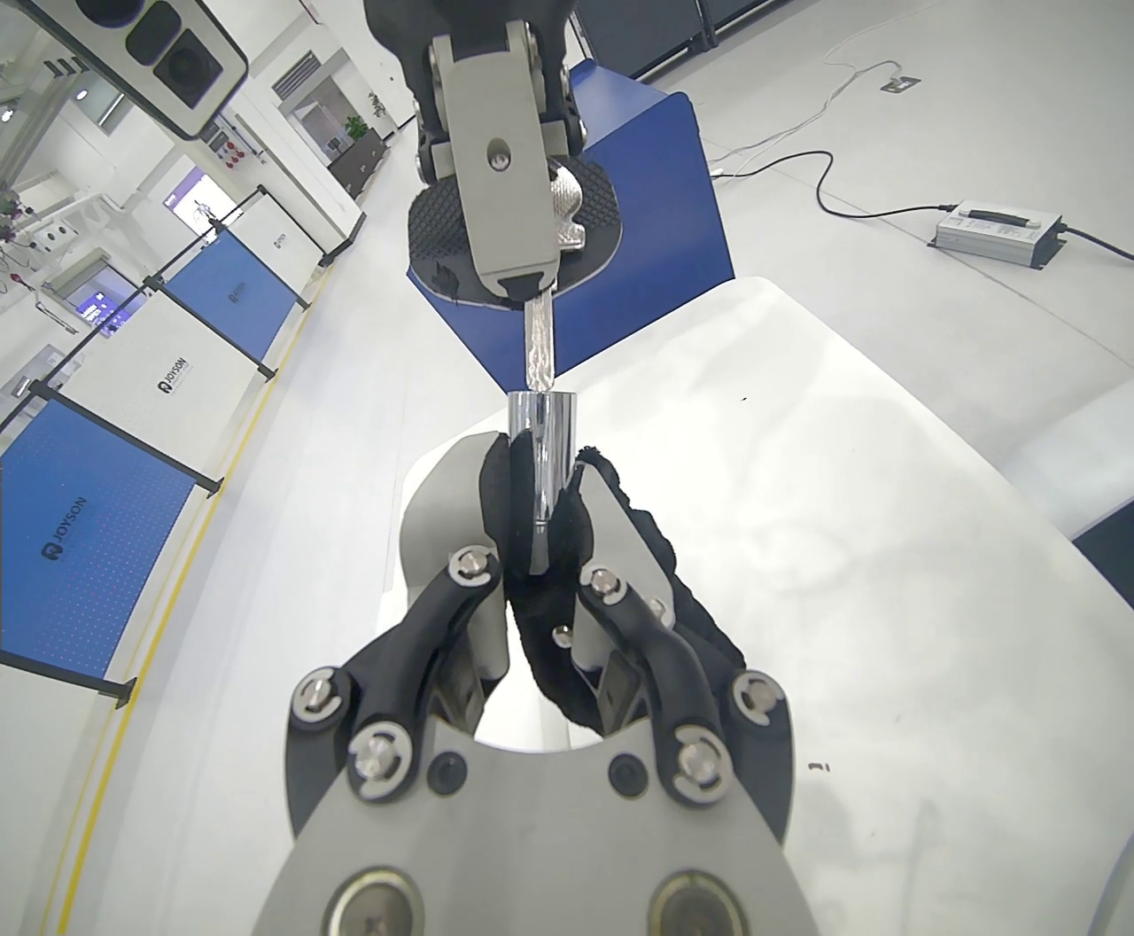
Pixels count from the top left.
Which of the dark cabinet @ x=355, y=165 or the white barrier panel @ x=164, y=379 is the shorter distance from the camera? white barrier panel
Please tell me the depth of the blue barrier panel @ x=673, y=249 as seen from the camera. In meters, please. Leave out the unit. 0.585
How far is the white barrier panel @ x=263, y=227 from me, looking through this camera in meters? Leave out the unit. 4.743
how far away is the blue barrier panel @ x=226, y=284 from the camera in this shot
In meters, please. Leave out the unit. 3.939
